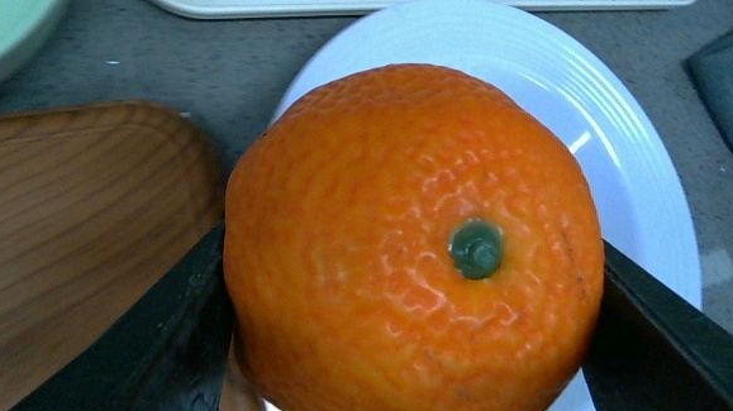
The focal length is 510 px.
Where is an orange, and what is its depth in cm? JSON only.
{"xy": [369, 338], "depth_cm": 6.9}
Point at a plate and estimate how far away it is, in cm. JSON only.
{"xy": [493, 41], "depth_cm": 24.3}
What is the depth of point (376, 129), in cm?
7.8
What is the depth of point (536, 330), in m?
0.072
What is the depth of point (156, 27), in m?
0.218
